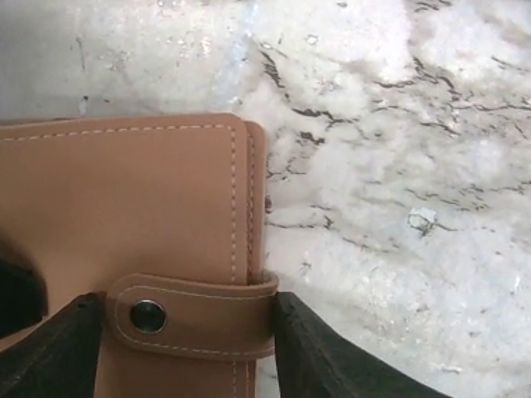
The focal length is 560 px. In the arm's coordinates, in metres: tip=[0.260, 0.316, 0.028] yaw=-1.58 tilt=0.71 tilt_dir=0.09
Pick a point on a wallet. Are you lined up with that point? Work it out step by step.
Wallet: pixel (136, 210)
Where the gripper would land, going straight down: (189, 307)
Error right in the image ≈ -0.013 m
Error up in the image ≈ 0.026 m
Image right, in the arm's axes = (cos(yaw), sin(yaw)) = (cos(-1.58), sin(-1.58)) = (-0.009, -1.000)
Image up, in the arm's axes = (-sin(yaw), cos(yaw)) = (1.000, -0.009)
Move = error right × image right + error up × image up = -0.013 × (-0.009, -1.000) + 0.026 × (1.000, -0.009) = (0.026, 0.013) m
Goal = tip + move = (0.260, 0.316) + (0.026, 0.013) = (0.286, 0.329) m
Distance to move = √(0.026² + 0.013²) = 0.029 m
Lined up (within 0.02 m)? 0.029 ≥ 0.02, so no
